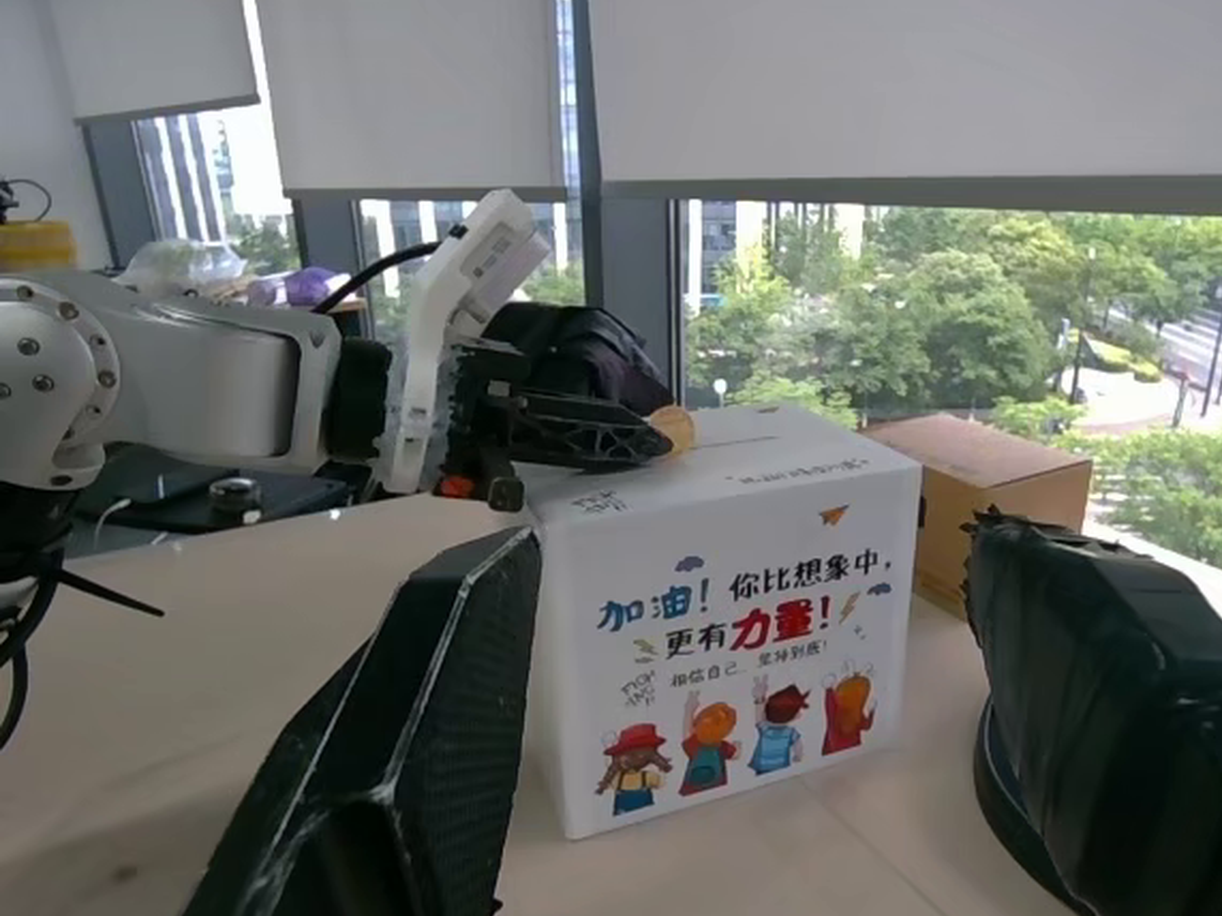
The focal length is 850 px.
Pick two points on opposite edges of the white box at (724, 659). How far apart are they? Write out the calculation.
Actual span ~ 18.7 cm
Edge pixels: (722, 409), (726, 795)
Apparent span = sqrt((726 - 722)**2 + (795 - 409)**2) = 386 px
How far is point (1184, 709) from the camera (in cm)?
6.3
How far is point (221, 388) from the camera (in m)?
0.285
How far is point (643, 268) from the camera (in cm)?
105.1
